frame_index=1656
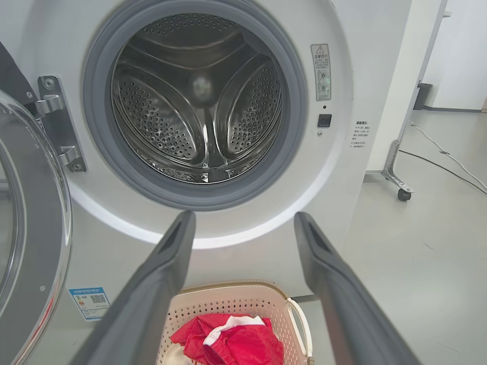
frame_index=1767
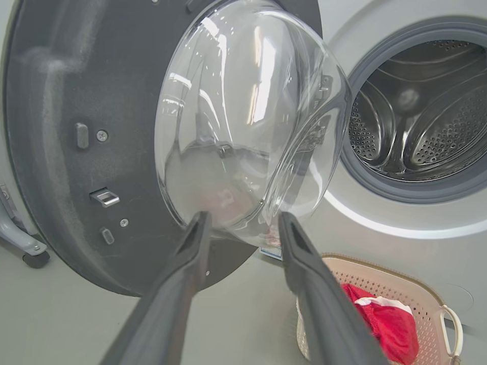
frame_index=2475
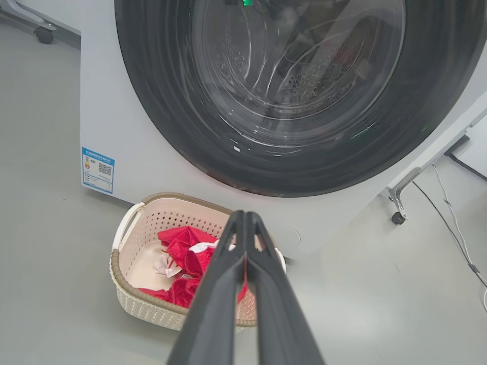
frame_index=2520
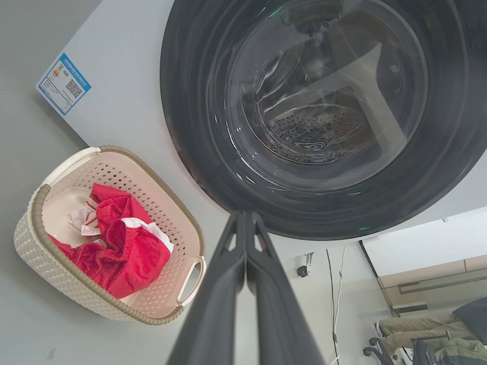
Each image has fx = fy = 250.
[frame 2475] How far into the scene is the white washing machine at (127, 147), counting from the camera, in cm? Approx. 47cm.
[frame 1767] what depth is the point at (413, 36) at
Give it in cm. Approx. 38cm.
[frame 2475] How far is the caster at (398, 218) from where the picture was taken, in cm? Approx. 109cm.
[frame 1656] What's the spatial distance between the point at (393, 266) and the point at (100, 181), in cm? Approx. 80cm.
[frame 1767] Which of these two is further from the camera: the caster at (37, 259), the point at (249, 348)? The caster at (37, 259).
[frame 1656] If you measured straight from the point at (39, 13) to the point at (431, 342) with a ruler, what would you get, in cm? Approx. 89cm.
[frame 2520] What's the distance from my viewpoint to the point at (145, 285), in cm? Approx. 43cm.
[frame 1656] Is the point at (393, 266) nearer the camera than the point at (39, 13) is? No.
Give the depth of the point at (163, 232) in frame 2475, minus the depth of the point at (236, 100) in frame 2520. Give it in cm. 9cm.
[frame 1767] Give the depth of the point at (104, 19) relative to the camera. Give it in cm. Approx. 14cm.
